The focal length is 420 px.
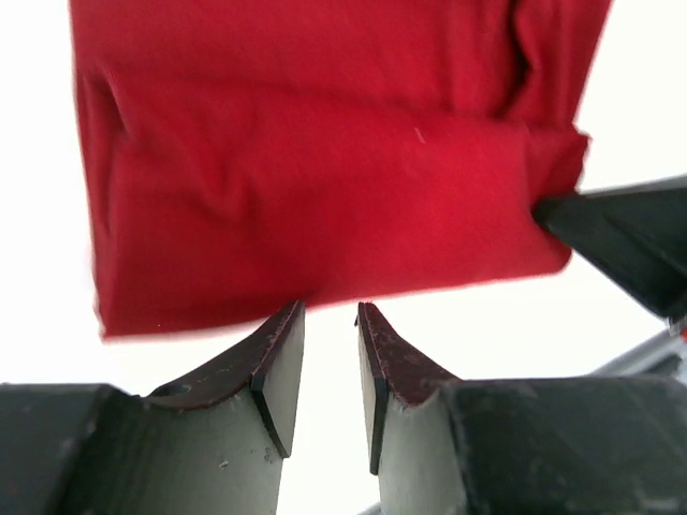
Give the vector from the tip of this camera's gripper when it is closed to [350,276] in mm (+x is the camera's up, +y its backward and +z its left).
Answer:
(11, -28, -7)

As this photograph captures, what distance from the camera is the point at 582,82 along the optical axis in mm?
220

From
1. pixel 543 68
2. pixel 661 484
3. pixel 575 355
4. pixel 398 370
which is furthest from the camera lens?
pixel 575 355

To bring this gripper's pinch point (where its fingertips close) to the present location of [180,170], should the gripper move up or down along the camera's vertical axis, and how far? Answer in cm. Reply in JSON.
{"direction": "up", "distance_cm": 4.5}

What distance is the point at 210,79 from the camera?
0.137m

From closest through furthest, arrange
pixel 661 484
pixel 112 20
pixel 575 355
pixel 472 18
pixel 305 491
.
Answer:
1. pixel 661 484
2. pixel 112 20
3. pixel 472 18
4. pixel 305 491
5. pixel 575 355

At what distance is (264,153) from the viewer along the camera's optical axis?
0.143m

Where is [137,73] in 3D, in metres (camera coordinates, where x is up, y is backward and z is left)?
(0.057, -0.124, 0.062)

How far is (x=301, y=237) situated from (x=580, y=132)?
0.168 m

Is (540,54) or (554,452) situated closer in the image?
(554,452)

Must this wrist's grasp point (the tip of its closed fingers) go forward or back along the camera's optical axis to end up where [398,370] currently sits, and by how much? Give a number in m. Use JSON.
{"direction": "back", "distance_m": 0.059}

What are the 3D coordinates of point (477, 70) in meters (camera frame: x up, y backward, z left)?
(0.087, -0.188, -0.059)

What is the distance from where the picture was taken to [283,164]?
147mm

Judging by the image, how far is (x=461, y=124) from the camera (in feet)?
0.594

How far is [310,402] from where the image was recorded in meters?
0.221

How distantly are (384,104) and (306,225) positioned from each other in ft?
0.194

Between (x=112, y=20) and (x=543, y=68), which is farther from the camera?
(x=543, y=68)

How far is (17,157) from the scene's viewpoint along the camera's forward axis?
12.5 cm

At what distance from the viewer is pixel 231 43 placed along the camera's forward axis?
0.137 metres

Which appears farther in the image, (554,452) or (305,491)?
(305,491)

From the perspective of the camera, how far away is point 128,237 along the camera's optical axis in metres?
0.129

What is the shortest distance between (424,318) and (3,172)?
19.9 cm

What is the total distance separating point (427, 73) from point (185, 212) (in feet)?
0.377

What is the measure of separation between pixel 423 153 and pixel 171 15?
0.333ft

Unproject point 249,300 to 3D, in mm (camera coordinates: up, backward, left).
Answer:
(-14, -160, 37)

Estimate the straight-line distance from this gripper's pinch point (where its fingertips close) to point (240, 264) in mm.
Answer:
36
